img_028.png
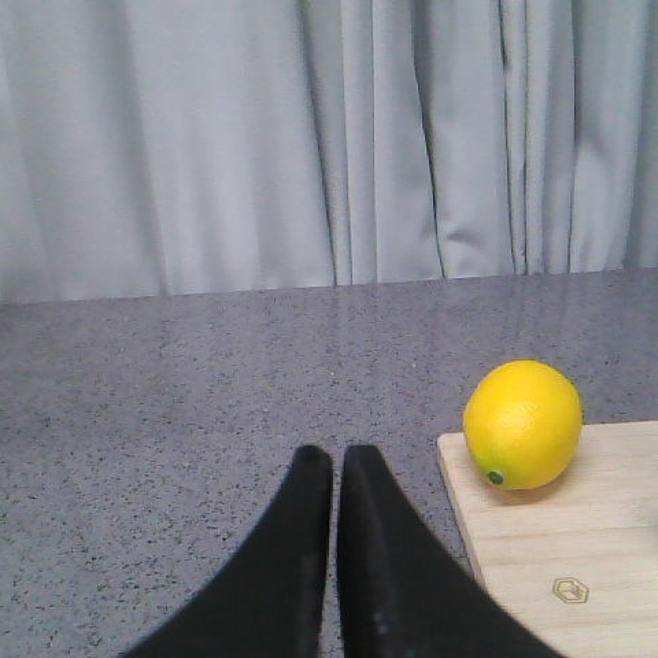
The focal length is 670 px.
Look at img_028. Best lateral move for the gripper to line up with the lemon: right.
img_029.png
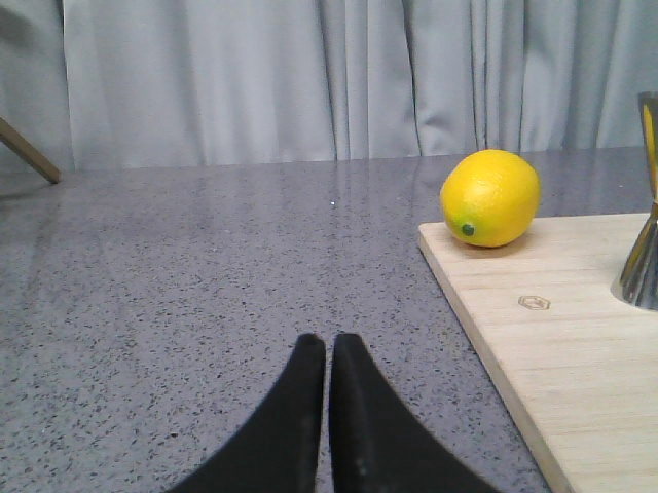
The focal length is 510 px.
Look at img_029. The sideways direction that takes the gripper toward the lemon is right.
